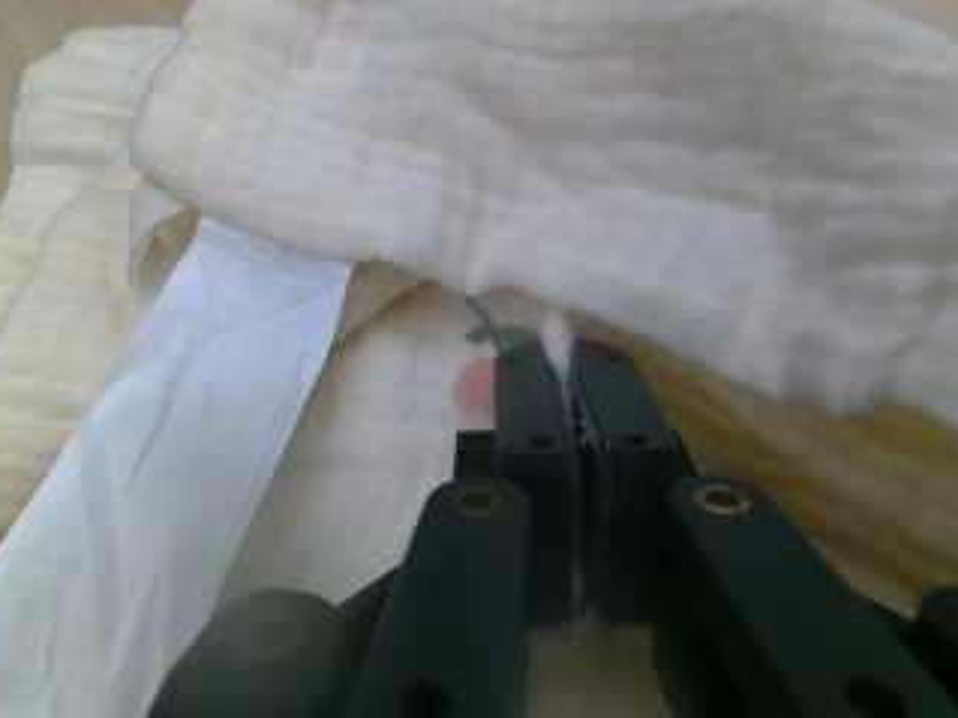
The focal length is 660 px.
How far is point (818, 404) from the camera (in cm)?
9.4
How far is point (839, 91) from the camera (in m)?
0.105
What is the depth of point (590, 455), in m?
0.081
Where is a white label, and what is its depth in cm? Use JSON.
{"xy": [148, 479], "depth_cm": 9.8}
